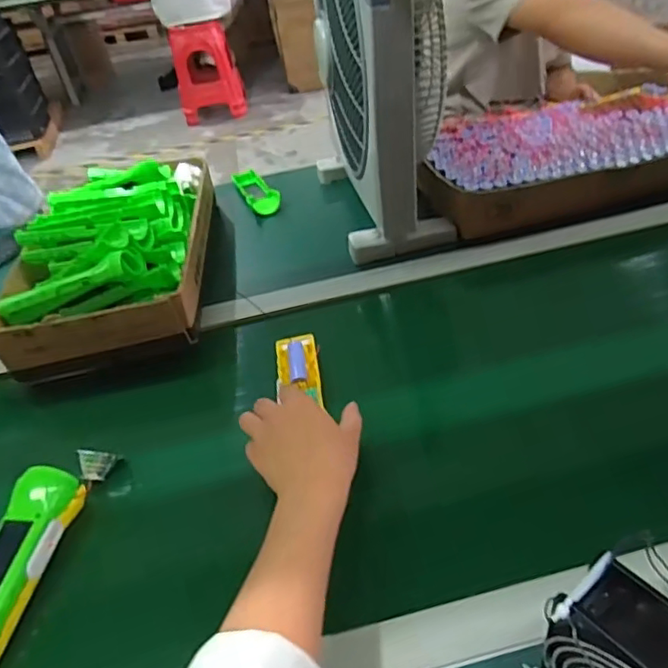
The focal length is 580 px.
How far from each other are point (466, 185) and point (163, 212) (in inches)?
15.70

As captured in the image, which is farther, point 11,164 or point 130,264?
point 11,164

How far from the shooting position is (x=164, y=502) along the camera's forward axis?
0.839 meters

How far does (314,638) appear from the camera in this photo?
13.55 inches

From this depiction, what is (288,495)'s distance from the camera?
431 mm

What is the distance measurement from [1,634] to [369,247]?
1.829 ft

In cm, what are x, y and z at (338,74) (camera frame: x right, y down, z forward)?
(0.7, -31.7, 72.1)

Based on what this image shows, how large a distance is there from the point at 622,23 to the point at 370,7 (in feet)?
1.933

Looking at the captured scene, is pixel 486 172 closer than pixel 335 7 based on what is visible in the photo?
No

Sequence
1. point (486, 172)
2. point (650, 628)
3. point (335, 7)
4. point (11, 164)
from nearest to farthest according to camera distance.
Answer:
point (650, 628) < point (335, 7) < point (486, 172) < point (11, 164)

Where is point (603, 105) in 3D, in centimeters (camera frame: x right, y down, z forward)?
(41.9, -35.5, 88.7)

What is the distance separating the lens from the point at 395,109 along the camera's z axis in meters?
0.645

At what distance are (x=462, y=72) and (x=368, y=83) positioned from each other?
2.417 feet

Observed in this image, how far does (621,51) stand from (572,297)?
44.9 cm

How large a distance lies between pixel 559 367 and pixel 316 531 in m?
0.663

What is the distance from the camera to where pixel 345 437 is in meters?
0.488

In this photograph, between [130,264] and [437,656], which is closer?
[437,656]

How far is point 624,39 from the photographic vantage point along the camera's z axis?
951 mm

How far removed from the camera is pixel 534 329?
3.068 feet

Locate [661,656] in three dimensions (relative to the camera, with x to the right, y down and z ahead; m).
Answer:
(0.158, 0.155, 0.270)

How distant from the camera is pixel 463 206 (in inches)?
29.91

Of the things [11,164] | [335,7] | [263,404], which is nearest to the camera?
[263,404]

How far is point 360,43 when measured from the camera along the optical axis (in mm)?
638
